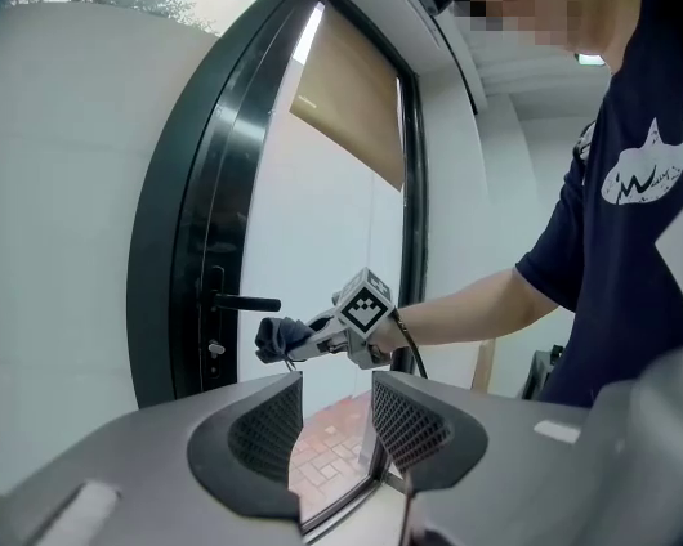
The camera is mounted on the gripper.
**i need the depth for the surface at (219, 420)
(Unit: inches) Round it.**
2

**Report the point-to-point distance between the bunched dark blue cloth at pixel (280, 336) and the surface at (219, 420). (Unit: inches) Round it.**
10

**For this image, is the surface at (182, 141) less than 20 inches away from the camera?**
Yes.

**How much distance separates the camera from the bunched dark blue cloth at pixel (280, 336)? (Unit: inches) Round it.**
12

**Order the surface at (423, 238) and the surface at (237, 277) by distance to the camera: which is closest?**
surface at (237, 277)

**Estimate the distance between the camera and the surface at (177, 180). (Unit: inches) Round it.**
9

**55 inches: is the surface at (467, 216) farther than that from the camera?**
No.

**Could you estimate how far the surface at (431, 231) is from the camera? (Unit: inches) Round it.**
35

